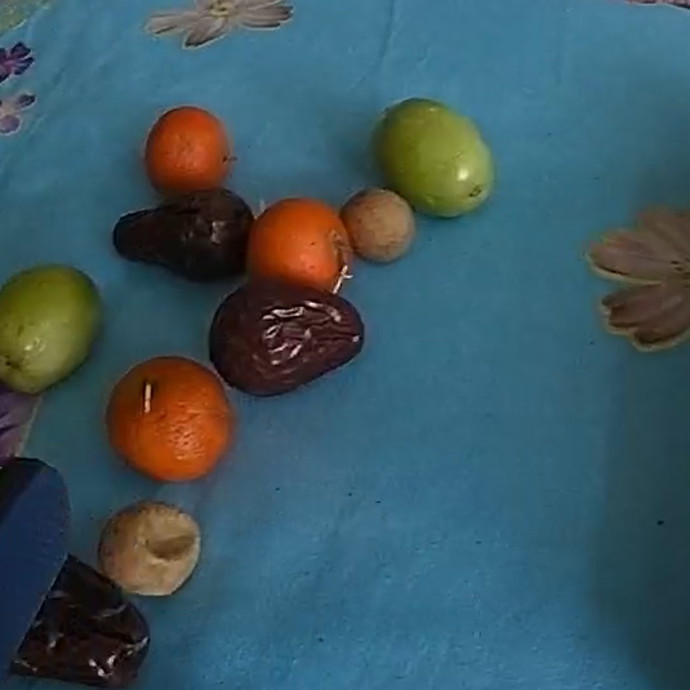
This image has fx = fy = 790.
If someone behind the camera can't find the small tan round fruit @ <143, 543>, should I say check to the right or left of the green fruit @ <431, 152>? left
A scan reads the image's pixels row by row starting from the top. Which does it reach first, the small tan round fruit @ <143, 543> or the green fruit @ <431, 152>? the green fruit
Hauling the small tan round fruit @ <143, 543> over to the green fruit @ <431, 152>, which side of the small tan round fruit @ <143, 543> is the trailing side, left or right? left
